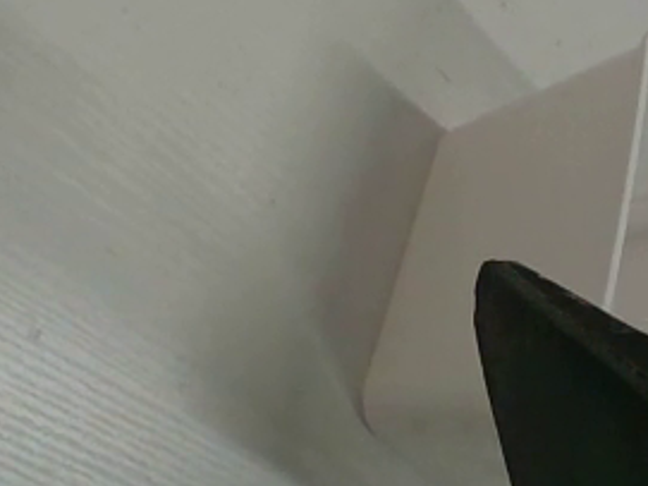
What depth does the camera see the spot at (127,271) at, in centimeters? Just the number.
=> 25.3
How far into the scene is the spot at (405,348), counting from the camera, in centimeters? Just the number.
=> 30.6
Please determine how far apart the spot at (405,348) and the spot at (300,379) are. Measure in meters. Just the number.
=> 0.037
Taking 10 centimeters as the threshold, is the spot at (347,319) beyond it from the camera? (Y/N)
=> Y
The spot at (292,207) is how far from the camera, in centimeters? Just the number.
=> 30.1
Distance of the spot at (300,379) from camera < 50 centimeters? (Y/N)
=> Y
